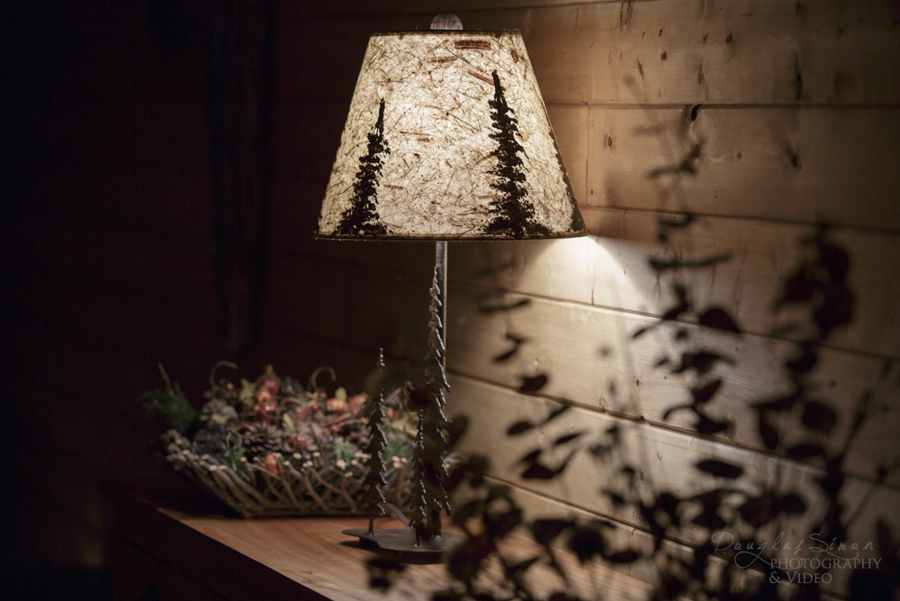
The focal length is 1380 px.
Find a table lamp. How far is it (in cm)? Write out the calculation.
Position in the image: (443, 190)
Opposite edges: (420, 560), (456, 19)
Span in pixels = sqrt((456 - 420)**2 + (560 - 19)**2) = 542 px
Actual span ~ 59.7 cm
Distance from the camera = focal length * actual span / span in pixels = 1380 * 59.7 / 542 = 152.0 cm
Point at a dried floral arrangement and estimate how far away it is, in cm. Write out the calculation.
Position in the image: (282, 442)
Opposite edges: (149, 413), (411, 456)
Span in pixels = sqrt((411 - 149)**2 + (456 - 413)**2) = 266 px
Actual span ~ 35.4 cm
Distance from the camera = focal length * actual span / span in pixels = 1380 * 35.4 / 266 = 183.7 cm
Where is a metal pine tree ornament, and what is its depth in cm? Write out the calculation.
Position in the image: (374, 452)
Opposite edges: (371, 533), (382, 350)
Span in pixels = sqrt((382 - 371)**2 + (533 - 350)**2) = 183 px
Actual span ~ 22.7 cm
Distance from the camera = focal length * actual span / span in pixels = 1380 * 22.7 / 183 = 171.2 cm
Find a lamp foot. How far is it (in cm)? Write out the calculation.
Position in the image: (407, 545)
Opposite edges: (344, 532), (464, 541)
Span in pixels = sqrt((464 - 344)**2 + (541 - 532)**2) = 120 px
Actual span ~ 14.7 cm
Distance from the camera = focal length * actual span / span in pixels = 1380 * 14.7 / 120 = 169.1 cm
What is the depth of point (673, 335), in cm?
161.9
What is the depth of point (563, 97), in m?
1.760
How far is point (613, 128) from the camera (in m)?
1.686
